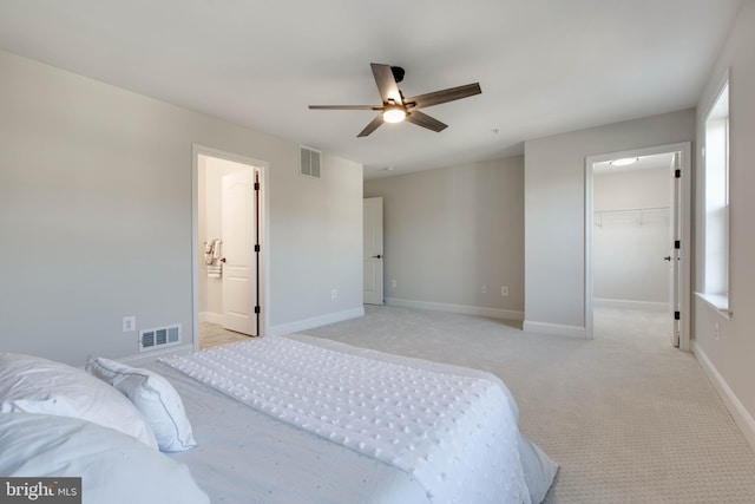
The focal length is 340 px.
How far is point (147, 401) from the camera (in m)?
0.91
